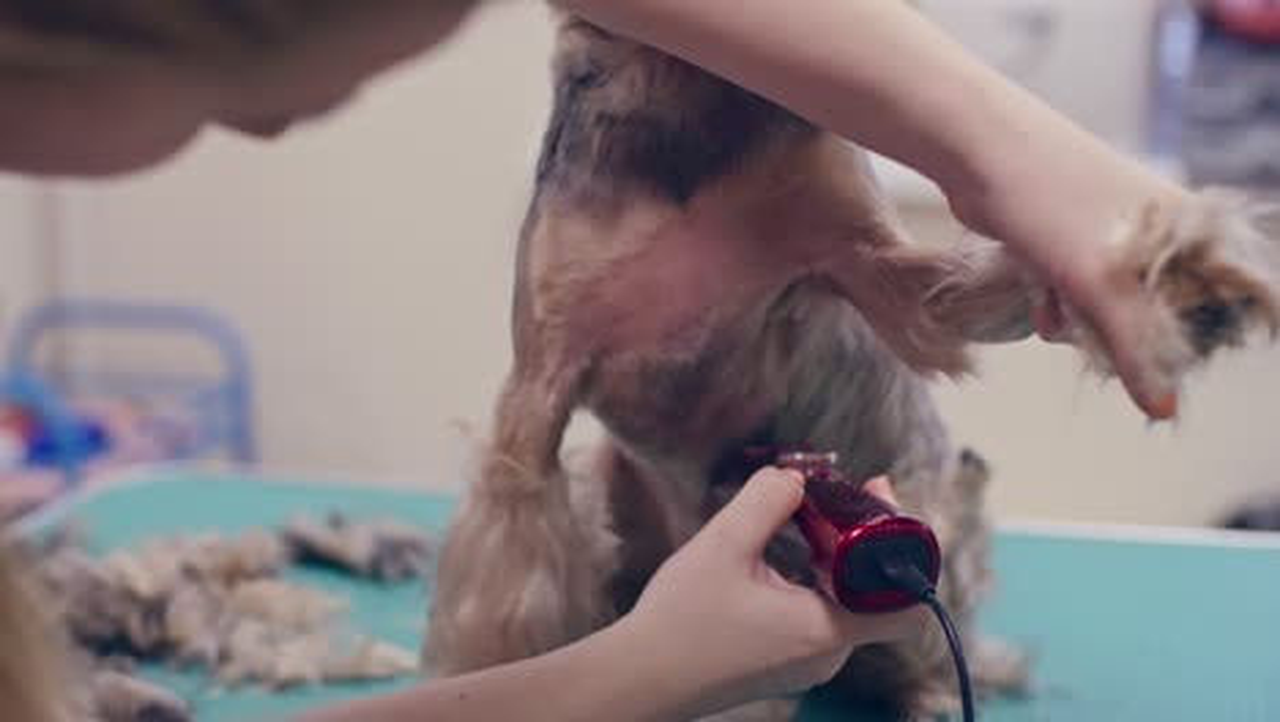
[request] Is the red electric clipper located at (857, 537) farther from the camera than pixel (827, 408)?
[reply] No.
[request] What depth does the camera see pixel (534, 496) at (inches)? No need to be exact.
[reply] That's 55 inches.
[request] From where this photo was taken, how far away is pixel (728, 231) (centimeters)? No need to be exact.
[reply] About 135 centimeters from the camera.
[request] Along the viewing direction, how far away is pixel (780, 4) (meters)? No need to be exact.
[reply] 1.17 meters from the camera.
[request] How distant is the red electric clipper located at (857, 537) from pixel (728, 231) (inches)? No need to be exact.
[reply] Close to 8 inches.
